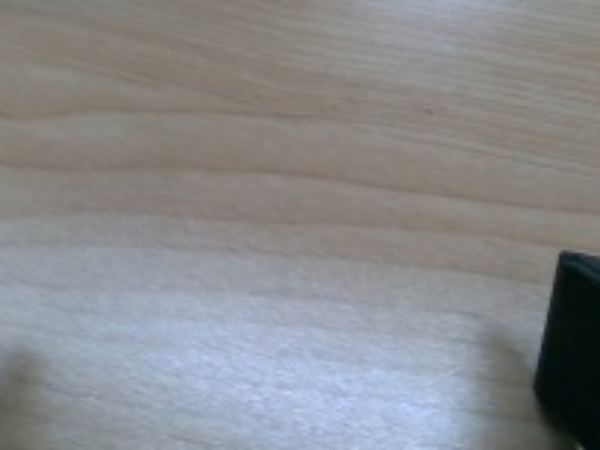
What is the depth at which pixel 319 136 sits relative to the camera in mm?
126

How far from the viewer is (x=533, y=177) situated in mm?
126

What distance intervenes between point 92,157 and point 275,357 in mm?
52

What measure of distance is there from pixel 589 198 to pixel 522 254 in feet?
0.062

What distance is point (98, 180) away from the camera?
115mm

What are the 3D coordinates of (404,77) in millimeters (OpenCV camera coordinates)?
(21, -30, 136)

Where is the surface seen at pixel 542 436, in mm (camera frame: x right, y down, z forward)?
(36, 32, 101)

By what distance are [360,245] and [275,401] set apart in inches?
1.25

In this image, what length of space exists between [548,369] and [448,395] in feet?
0.048

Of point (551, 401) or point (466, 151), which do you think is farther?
point (466, 151)

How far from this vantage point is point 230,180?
119 mm

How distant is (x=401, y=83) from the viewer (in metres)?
0.135

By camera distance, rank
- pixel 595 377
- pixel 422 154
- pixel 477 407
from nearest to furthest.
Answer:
pixel 595 377 → pixel 477 407 → pixel 422 154

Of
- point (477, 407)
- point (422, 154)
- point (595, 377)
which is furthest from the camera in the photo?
point (422, 154)

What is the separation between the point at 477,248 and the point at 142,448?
66 millimetres

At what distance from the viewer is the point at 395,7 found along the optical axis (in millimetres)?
146

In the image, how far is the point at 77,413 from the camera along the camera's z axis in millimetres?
94

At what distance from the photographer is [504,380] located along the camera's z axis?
0.105m

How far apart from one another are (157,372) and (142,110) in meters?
0.054

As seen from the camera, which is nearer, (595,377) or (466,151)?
(595,377)

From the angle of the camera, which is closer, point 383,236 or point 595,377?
point 595,377

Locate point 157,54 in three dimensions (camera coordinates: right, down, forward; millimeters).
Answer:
(-30, -36, 133)

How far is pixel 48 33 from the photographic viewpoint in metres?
0.133
